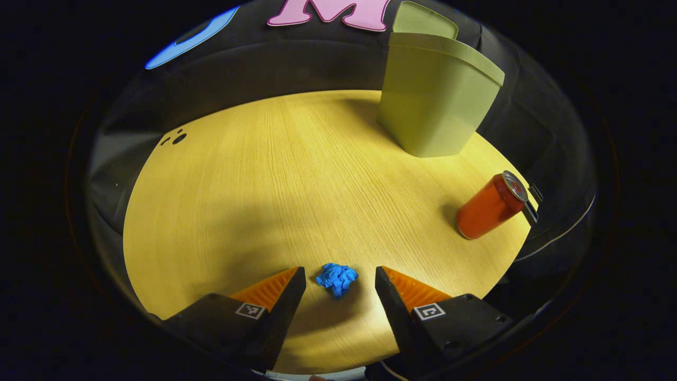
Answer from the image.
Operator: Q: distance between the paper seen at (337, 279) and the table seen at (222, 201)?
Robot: 18.6 cm
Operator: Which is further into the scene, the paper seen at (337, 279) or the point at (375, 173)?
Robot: the point at (375, 173)
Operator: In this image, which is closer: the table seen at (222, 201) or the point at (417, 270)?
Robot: the point at (417, 270)
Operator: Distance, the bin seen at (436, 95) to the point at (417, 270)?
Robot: 28.1 cm
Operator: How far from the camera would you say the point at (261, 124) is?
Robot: 31.7 cm
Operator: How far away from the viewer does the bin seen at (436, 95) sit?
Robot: 18.7 cm
